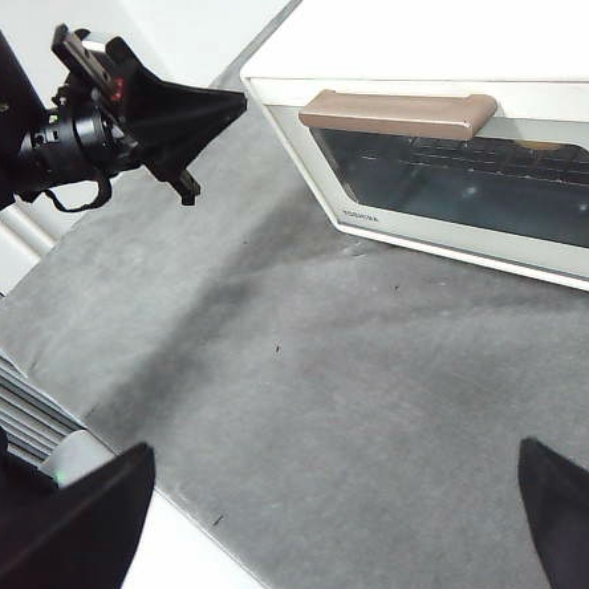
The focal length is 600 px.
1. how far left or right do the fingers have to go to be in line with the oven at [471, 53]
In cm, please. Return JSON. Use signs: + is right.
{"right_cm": 7.4}
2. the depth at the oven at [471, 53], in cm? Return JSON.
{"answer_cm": 33.0}
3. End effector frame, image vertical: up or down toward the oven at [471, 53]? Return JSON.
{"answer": "up"}
